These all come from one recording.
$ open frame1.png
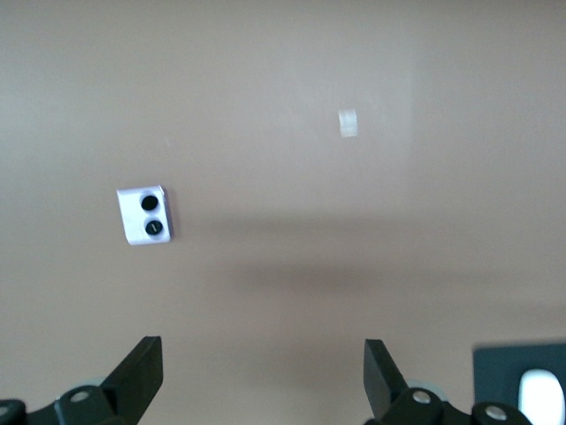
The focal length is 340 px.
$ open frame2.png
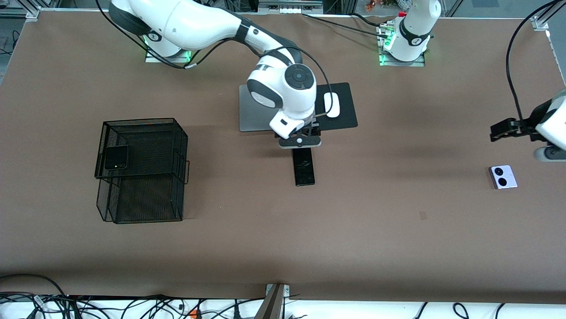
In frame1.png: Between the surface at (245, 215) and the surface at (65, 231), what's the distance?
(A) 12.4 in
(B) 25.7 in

A

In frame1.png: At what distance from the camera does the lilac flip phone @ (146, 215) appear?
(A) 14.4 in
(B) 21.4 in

B

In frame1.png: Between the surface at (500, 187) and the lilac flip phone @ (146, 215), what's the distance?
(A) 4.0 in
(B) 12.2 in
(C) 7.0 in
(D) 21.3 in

D

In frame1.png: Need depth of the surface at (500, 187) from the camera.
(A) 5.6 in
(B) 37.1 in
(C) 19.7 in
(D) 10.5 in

C

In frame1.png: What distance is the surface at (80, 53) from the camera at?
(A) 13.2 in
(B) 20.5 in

B

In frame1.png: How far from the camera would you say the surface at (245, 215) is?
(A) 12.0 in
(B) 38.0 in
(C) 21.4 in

C

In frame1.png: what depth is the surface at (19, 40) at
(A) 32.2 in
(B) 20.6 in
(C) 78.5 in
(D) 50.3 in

B

